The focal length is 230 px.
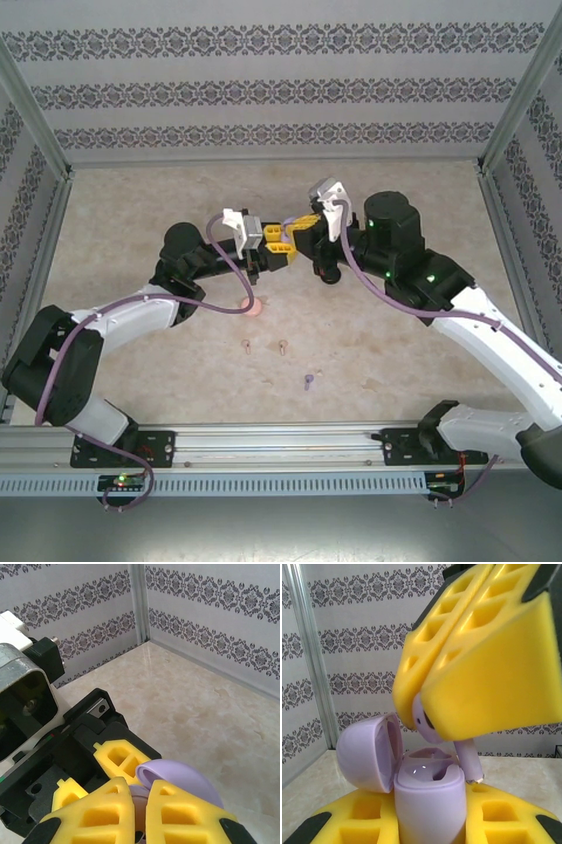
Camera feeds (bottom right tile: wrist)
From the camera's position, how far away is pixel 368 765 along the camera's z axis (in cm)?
7.0

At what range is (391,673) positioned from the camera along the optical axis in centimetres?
70.3

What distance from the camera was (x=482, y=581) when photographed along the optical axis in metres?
0.078

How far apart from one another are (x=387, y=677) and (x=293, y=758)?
0.359 meters

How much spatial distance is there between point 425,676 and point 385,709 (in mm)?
691

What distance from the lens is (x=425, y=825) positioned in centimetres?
6.5

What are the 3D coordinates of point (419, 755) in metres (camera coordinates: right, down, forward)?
(-0.001, 0.019, 0.088)

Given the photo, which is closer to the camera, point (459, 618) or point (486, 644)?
point (486, 644)

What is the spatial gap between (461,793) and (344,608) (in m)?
0.715

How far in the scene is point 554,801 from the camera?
456 millimetres

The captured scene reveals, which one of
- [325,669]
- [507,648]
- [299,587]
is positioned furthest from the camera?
[325,669]

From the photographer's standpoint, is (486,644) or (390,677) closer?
(486,644)

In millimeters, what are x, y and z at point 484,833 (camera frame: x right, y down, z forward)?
(18, 36, 63)

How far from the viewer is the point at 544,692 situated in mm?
56

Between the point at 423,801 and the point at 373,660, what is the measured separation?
674 millimetres

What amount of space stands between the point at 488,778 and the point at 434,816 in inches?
20.84

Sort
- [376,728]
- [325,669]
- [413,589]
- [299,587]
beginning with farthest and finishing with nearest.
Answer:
[325,669], [299,587], [413,589], [376,728]

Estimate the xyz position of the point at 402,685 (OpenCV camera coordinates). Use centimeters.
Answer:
(-0.6, -0.5, 6.8)

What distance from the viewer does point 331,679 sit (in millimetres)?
757

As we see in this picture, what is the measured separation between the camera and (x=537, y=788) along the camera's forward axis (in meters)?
0.499

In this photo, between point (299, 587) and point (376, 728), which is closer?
point (376, 728)

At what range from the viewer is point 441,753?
0.085 meters

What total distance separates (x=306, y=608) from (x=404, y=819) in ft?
2.499
